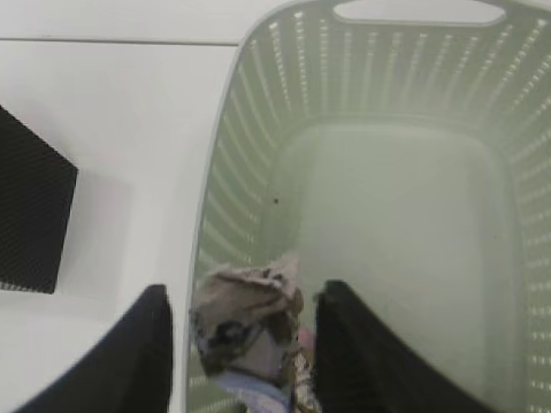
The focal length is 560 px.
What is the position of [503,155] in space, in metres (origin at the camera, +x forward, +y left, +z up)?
(0.290, -0.114, 0.026)

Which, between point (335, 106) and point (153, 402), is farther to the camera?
point (335, 106)

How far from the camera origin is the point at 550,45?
0.755 feet

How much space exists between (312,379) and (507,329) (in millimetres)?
94

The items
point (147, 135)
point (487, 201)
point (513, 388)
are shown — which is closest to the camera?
point (513, 388)

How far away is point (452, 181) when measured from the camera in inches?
11.61

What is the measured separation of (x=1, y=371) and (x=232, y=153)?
17.0 centimetres

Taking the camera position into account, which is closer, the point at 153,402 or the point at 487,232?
the point at 153,402

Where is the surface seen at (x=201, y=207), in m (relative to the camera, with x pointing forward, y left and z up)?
(0.206, 0.027, 0.000)

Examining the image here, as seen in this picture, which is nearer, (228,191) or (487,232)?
(228,191)

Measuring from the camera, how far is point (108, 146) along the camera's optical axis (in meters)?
0.317

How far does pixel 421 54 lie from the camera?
0.826ft

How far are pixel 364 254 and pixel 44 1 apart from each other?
0.825ft

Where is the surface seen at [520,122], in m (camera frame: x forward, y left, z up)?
(0.272, -0.115, 0.040)

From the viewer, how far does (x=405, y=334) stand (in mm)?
278

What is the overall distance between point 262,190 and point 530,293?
5.32 inches

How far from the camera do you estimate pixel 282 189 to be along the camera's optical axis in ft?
0.985

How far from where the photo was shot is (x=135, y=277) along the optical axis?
0.973ft

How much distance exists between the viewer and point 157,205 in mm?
307

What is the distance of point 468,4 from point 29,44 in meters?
0.262

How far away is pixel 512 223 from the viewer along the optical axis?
0.284m

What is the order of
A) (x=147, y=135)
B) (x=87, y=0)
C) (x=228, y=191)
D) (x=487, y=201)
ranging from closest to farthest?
1. (x=228, y=191)
2. (x=487, y=201)
3. (x=147, y=135)
4. (x=87, y=0)
